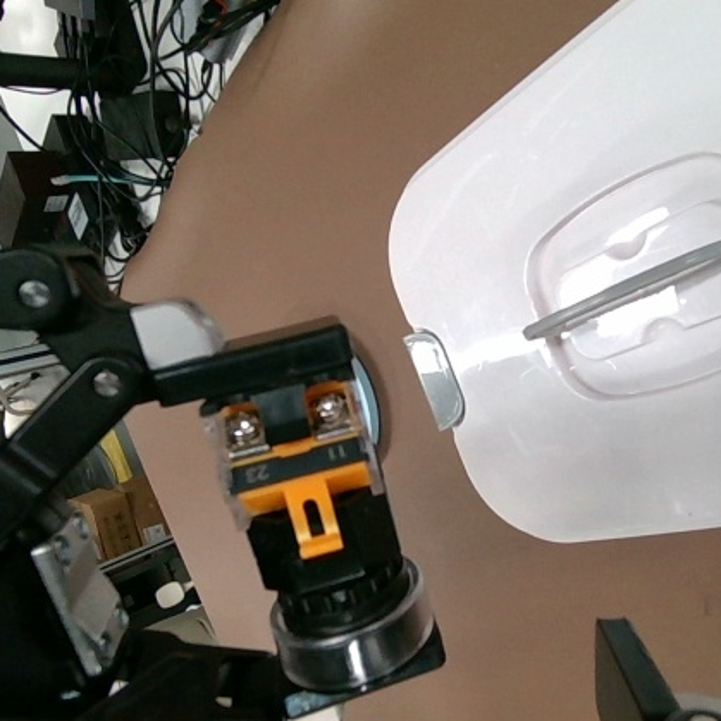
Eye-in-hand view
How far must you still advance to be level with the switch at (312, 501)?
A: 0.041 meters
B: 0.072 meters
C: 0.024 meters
C
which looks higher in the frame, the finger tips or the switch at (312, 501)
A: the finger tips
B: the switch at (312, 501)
B
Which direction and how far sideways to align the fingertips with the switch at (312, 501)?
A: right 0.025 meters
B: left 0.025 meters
B
